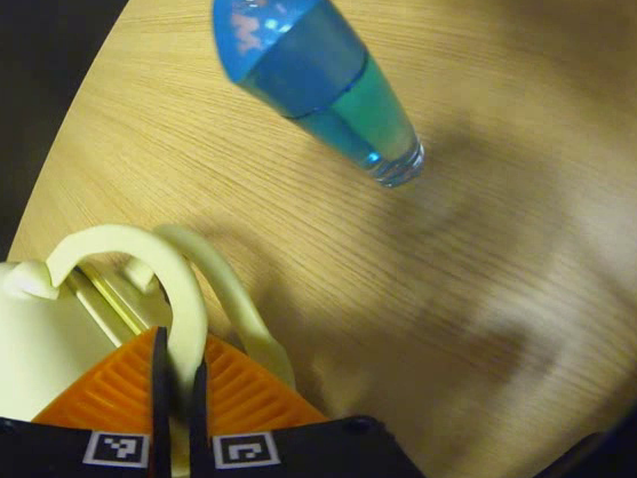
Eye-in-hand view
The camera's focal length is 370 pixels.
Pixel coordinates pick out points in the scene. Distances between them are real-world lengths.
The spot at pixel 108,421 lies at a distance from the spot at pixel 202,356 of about 0.045m.
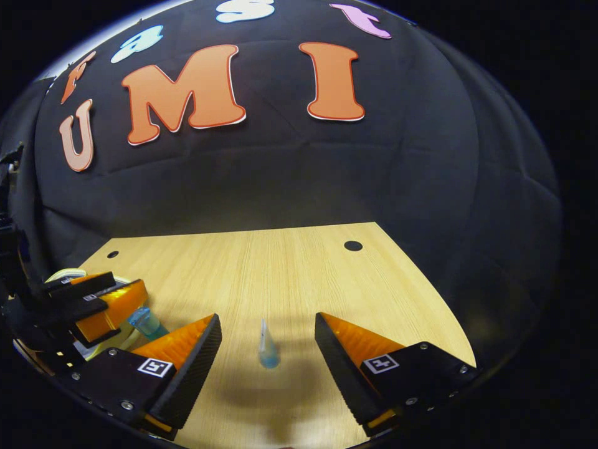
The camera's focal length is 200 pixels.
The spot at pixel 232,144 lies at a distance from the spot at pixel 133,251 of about 0.534m.
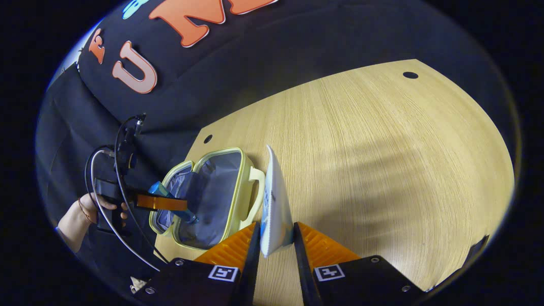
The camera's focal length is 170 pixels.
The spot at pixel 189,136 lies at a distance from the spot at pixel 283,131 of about 0.634m.
